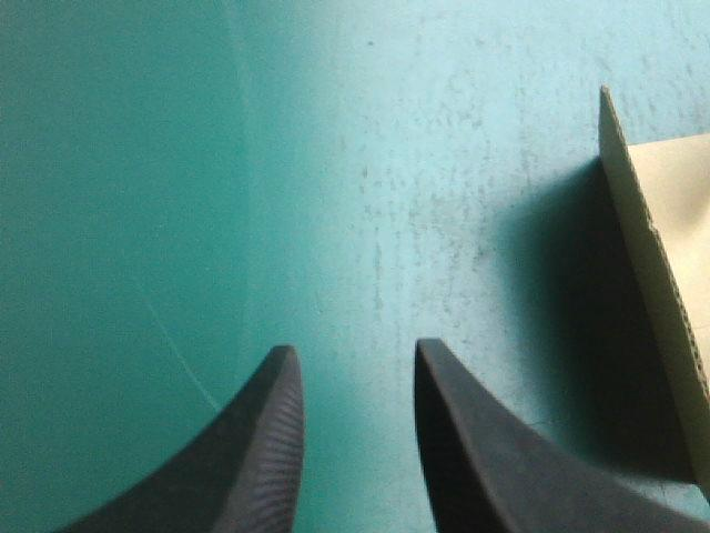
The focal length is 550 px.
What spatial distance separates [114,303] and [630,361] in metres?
0.27

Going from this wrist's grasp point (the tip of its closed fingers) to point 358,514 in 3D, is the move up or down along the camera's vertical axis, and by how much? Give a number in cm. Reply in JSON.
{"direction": "down", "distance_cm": 10.1}

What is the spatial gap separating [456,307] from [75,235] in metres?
0.21

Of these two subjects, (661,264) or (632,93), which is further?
(632,93)

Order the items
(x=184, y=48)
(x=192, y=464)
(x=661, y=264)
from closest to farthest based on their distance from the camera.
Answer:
(x=192, y=464) < (x=661, y=264) < (x=184, y=48)

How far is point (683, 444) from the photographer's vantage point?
0.917 feet

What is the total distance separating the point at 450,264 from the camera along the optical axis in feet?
0.99

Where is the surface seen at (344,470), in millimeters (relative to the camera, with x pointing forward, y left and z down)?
(271, 3, 114)

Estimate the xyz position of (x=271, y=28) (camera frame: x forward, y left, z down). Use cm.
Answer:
(33.8, 4.9, -12.9)

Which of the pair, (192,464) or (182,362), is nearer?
(192,464)

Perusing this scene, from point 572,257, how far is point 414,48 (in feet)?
0.51

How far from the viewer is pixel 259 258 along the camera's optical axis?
299 millimetres

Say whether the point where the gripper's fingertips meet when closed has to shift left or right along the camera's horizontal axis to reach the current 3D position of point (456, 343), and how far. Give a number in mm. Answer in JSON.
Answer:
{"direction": "right", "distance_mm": 54}

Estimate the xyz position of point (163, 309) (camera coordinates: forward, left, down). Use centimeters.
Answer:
(29.0, 9.8, 3.7)

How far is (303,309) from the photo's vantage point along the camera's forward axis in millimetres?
292

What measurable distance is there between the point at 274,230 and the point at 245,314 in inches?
1.91

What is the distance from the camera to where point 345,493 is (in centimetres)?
26.9

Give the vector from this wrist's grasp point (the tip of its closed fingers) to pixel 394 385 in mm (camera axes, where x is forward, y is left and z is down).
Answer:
(163, -21, 44)

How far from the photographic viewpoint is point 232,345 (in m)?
0.29

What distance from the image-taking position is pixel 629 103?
33.2cm

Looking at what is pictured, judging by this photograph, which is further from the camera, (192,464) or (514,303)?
(514,303)

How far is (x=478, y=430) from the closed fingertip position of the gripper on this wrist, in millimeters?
44

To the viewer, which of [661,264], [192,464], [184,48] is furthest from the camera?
[184,48]

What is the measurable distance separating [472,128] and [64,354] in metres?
0.25

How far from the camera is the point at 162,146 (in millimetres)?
315

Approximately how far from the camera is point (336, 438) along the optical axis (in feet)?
0.90

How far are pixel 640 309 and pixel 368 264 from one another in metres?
0.15
